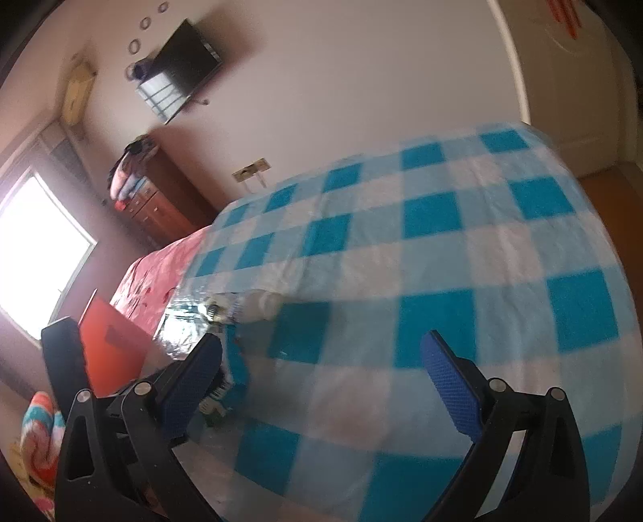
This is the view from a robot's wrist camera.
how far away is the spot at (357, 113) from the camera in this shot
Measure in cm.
114 cm
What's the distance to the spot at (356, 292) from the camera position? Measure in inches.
8 in
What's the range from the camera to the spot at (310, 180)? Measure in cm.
37 cm
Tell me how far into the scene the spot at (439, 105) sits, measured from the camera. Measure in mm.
965 mm
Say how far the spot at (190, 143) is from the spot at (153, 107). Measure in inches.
18 in
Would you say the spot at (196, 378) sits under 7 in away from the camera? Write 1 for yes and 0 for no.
1
